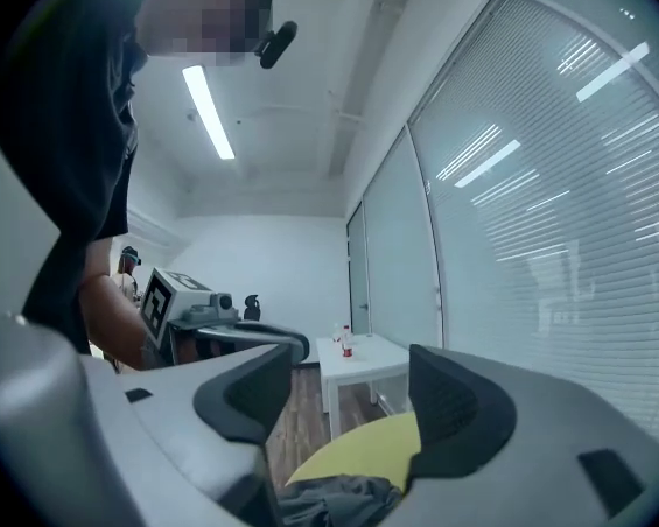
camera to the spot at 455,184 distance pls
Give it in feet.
2.3 feet

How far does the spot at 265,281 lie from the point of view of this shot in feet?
8.9 feet

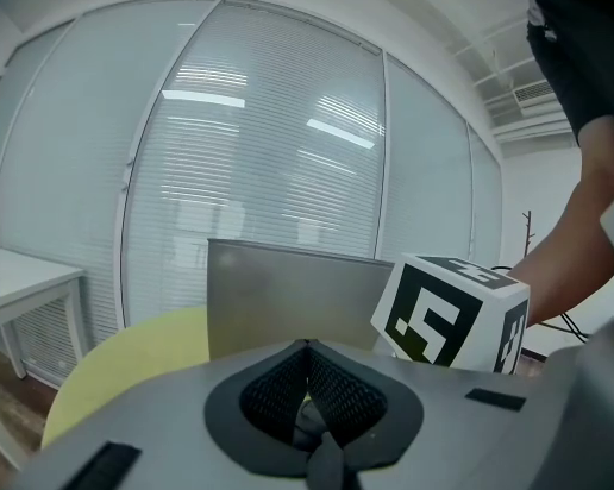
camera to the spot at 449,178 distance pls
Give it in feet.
3.5 feet

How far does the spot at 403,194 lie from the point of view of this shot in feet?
3.0 feet

